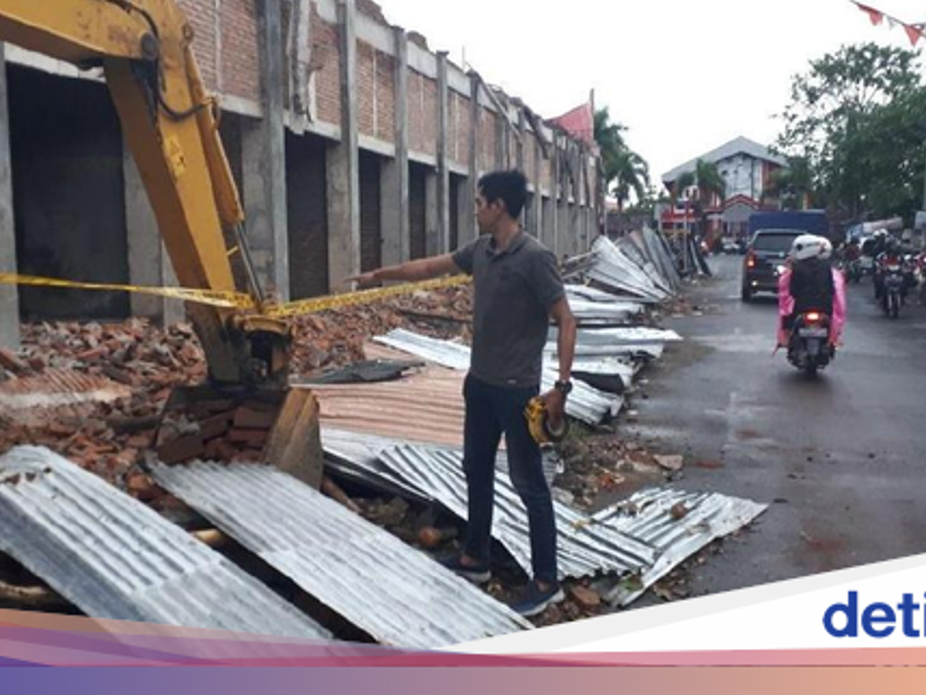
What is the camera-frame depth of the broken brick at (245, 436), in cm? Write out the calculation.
Edges: (227, 433), (266, 439)
True span across the view ~ 20.2 cm
Apparent span = sqrt((266 - 227)**2 + (439 - 433)**2) = 39 px
Focal length ~ 930 px
Distance from the camera = focal length * true span / apparent span = 930 * 20.2 / 39 = 481.7 cm
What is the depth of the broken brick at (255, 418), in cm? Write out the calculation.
Edges: (233, 416), (276, 418)
True span across the view ~ 21.6 cm
Apparent span = sqrt((276 - 233)**2 + (418 - 416)**2) = 43 px
Distance from the camera = focal length * true span / apparent span = 930 * 21.6 / 43 = 467.2 cm
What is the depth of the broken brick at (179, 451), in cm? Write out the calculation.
Edges: (156, 458), (203, 444)
True span across the view ~ 24.9 cm
Apparent span = sqrt((203 - 156)**2 + (458 - 444)**2) = 49 px
Distance from the camera = focal length * true span / apparent span = 930 * 24.9 / 49 = 472.6 cm
